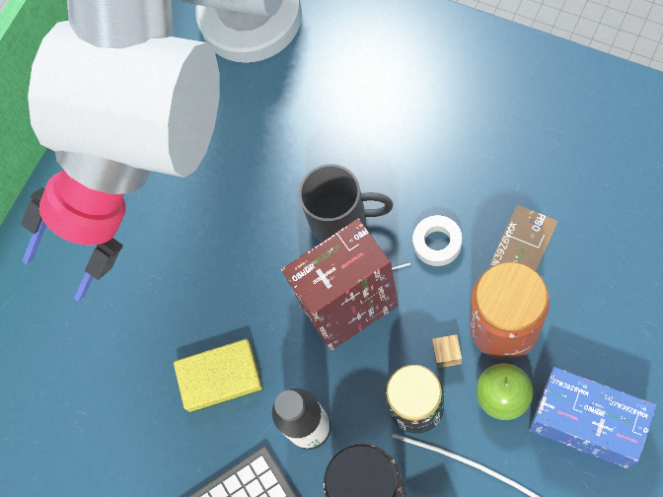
In the real scene, the surface at (417,269) and the sponge at (218,376) are separated by 27.7 cm, point to point.
The estimated depth of the surface at (246,475) from the camera is 110.7 cm.
In camera coordinates, the box at (593,418) has a depth of 103.0 cm.
The distance between the lens and the sponge at (218,376) is 113.9 cm.
